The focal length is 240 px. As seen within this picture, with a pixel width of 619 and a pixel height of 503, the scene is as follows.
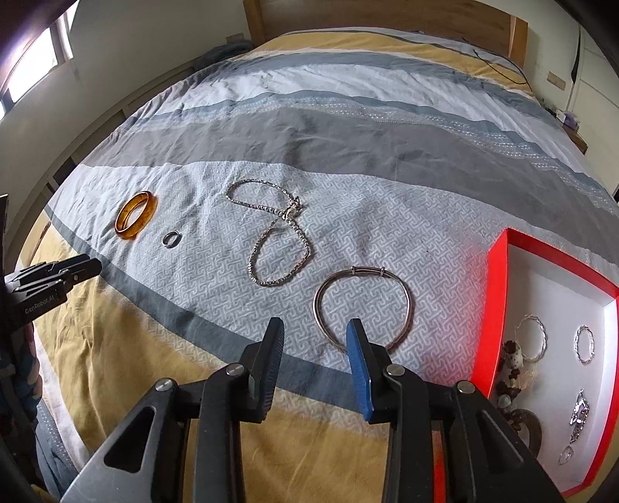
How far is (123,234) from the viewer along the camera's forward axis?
235mm

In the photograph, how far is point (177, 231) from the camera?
0.22m

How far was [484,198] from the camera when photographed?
0.20 meters

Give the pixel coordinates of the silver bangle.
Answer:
(363,307)

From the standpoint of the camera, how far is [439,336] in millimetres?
145

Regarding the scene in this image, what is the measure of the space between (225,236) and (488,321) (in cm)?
22.9

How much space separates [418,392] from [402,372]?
0.040ft

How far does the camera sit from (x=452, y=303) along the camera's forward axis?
0.15 m

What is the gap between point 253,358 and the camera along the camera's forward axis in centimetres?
8.5

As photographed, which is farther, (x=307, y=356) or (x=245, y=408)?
(x=307, y=356)

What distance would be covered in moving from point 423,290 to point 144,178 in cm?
42.6

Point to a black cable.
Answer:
[511, 80]

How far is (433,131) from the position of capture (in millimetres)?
275

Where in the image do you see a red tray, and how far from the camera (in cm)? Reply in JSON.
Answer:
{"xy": [499, 293], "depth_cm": 12.4}

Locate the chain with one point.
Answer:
[276,240]

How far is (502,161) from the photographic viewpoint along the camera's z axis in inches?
9.12

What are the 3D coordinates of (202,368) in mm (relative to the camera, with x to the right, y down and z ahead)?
(-83, 78, 151)

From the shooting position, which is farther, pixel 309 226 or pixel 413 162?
pixel 413 162

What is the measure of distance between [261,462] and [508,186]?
36.0 cm

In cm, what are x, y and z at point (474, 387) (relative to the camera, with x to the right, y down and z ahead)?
(5.8, 4.5, 6.3)

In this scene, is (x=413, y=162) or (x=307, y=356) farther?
(x=413, y=162)
